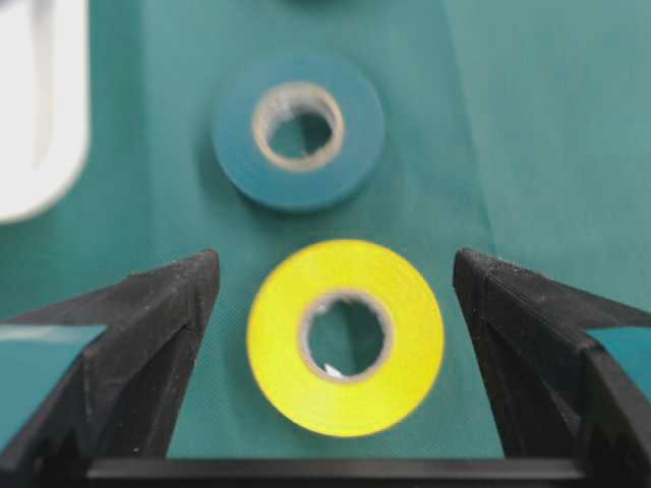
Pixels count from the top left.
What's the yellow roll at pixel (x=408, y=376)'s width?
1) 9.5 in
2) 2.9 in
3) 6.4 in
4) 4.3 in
2
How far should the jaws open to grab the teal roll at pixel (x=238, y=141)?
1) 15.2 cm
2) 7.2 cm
2
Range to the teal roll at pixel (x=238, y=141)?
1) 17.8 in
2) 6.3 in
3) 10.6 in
3
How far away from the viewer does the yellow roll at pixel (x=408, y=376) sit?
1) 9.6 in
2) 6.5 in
1
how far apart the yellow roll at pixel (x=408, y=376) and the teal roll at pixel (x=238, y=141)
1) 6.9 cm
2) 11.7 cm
2
